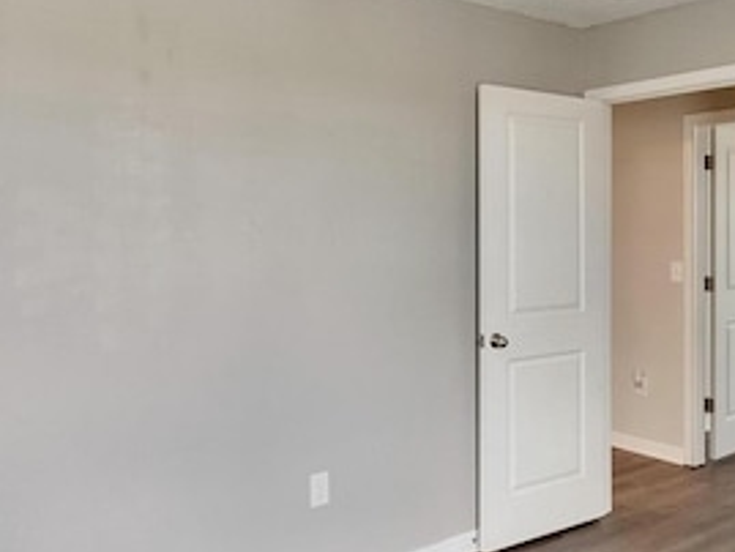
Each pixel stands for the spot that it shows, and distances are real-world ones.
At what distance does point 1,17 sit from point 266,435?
1.66 meters

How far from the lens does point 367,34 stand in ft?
10.1

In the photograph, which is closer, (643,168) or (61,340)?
(61,340)

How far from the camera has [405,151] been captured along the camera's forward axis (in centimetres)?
323

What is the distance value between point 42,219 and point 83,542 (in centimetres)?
103

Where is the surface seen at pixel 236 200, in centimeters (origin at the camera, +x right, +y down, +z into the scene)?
(-47, -28, 279)

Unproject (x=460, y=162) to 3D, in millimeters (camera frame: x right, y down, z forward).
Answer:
(428, -523, 3401)

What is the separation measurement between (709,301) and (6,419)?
3.88m

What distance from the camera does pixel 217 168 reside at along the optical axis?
274cm

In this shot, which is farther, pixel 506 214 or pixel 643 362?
pixel 643 362

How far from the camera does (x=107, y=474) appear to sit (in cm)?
259

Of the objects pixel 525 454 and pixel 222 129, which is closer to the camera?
pixel 222 129

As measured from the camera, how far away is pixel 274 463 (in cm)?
294

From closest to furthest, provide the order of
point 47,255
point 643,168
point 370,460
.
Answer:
point 47,255 → point 370,460 → point 643,168

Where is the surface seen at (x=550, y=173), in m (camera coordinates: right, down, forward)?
(0.88, -0.50, 3.56)

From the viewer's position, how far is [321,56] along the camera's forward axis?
297 cm

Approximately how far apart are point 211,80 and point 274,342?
99cm

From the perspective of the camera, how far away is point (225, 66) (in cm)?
273

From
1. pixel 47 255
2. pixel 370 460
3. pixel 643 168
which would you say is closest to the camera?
pixel 47 255

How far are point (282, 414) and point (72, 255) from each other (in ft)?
3.18

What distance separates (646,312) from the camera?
4822 millimetres

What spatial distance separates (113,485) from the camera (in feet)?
8.54

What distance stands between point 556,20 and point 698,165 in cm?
146
